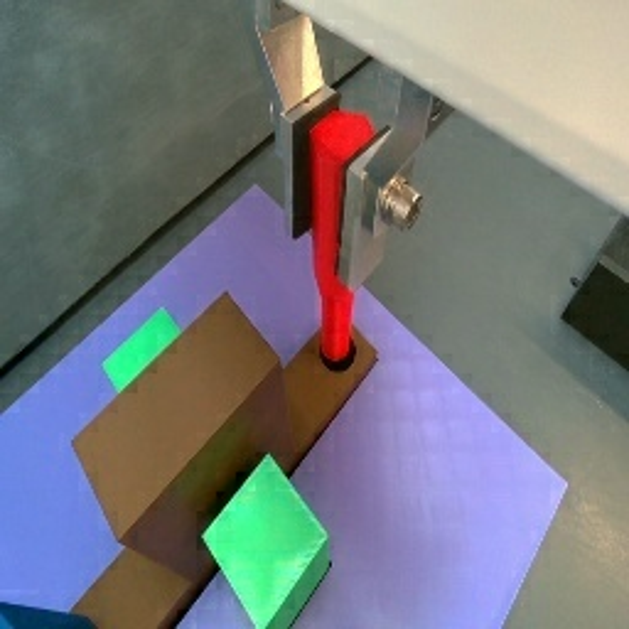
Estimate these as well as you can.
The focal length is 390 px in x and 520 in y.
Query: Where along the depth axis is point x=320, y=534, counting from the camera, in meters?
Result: Close to 0.126 m.
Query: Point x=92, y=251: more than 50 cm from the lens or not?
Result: No
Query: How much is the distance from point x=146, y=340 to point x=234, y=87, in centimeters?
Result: It comes to 25.3 cm.
